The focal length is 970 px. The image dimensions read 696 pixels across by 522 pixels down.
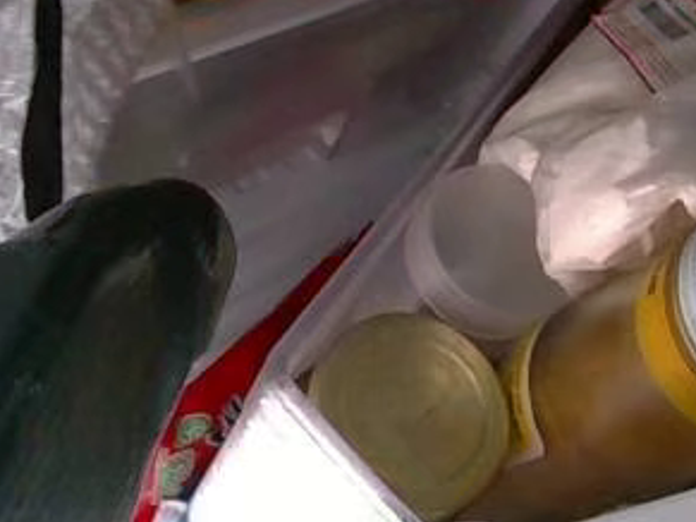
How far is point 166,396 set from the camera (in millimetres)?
97

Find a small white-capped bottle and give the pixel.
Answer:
(474,247)

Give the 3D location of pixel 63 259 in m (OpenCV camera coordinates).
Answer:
(-0.021, 0.000, 0.073)

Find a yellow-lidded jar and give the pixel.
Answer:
[410,405]

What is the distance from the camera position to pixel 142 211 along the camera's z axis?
86 millimetres

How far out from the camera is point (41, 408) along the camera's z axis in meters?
0.068

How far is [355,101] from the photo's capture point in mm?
836

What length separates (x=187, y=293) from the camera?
0.094 m

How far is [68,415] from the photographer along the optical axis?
71mm

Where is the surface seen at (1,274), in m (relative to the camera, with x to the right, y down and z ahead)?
(-0.025, 0.001, 0.073)

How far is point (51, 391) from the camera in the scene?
0.069m

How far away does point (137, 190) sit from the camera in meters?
0.093
